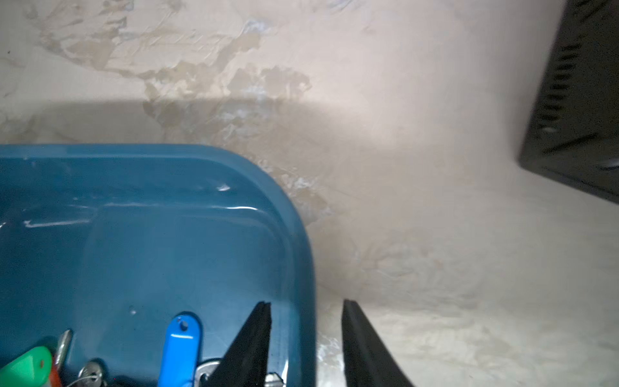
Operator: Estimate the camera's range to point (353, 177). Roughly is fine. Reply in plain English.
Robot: The distance from the camera to point (353, 177) is 15 centimeters.
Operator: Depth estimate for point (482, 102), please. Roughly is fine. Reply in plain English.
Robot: Relative to the camera, point (482, 102) sits at a depth of 15 centimeters.
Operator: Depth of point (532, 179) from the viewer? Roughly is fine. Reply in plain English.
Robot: The estimated depth of point (532, 179) from the camera is 14 centimeters.
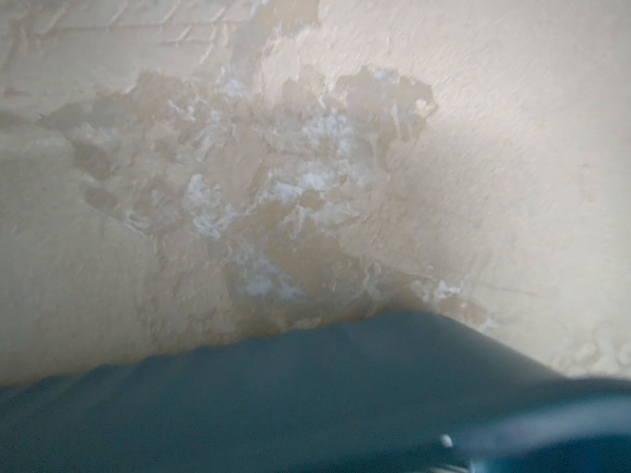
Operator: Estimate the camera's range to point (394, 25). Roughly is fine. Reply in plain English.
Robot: The distance from the camera to point (394, 25) is 9 centimeters.
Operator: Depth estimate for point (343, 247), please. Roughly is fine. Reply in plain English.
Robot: Relative to the camera, point (343, 247) sits at a depth of 10 centimeters.
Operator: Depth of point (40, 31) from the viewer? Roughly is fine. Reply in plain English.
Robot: The estimated depth of point (40, 31) from the camera is 8 centimeters.
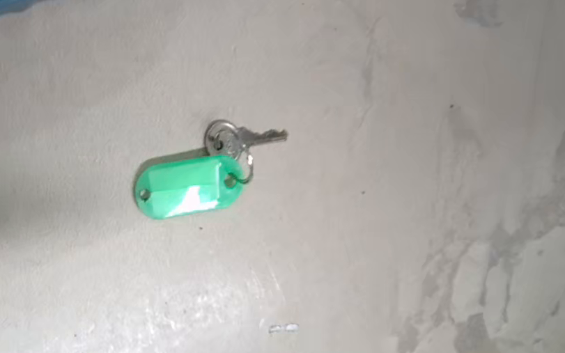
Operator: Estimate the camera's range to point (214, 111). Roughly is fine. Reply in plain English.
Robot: The distance from the camera to point (214, 111) is 20 centimeters.
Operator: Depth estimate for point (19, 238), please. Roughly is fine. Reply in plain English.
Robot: Relative to the camera, point (19, 238) sits at a depth of 16 centimeters.
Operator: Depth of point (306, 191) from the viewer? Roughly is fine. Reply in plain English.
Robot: The estimated depth of point (306, 191) from the camera is 23 centimeters.
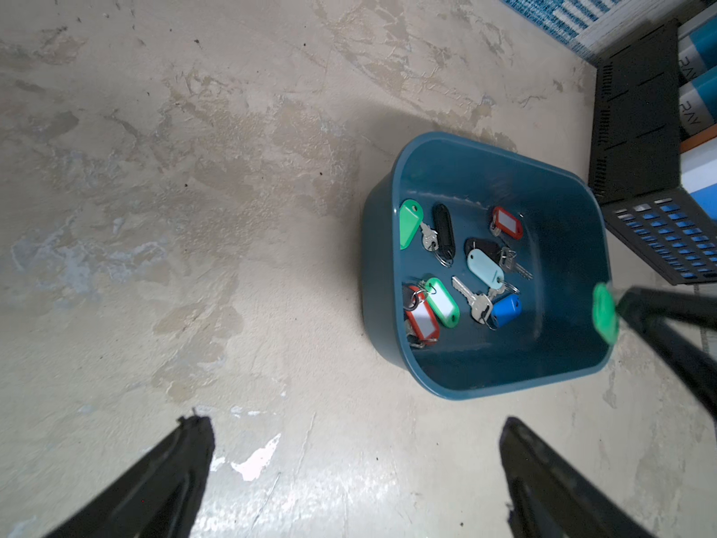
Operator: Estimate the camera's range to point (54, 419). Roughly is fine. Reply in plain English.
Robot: The distance from the camera to point (54, 419) is 15 centimeters.
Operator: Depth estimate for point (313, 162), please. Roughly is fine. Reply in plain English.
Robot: Relative to the camera, point (313, 162) sits at a depth of 23 centimeters.
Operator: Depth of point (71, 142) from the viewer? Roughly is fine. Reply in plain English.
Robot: The estimated depth of point (71, 142) from the camera is 16 centimeters.
